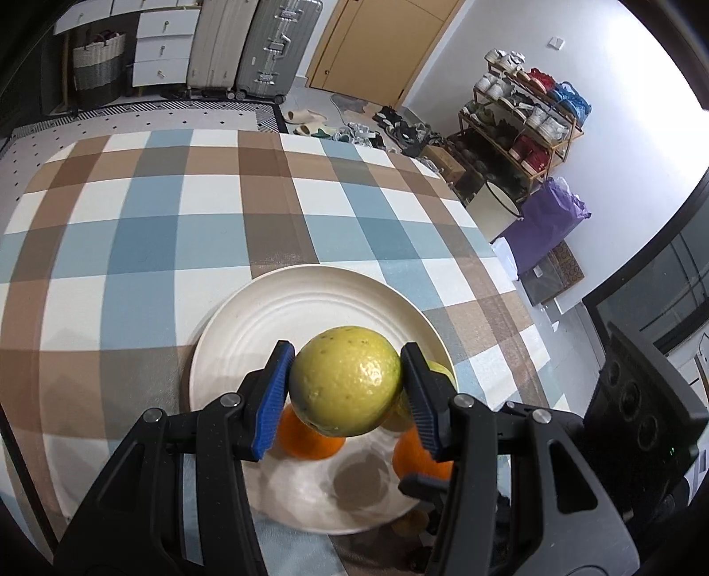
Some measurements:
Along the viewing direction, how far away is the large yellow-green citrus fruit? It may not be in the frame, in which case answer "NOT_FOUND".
93 mm

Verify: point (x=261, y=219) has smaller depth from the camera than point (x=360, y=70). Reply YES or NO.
YES

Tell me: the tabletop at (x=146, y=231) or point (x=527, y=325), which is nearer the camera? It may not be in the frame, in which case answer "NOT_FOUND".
the tabletop at (x=146, y=231)

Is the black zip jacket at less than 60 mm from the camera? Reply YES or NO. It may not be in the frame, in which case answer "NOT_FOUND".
NOT_FOUND

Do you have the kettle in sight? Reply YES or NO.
NO

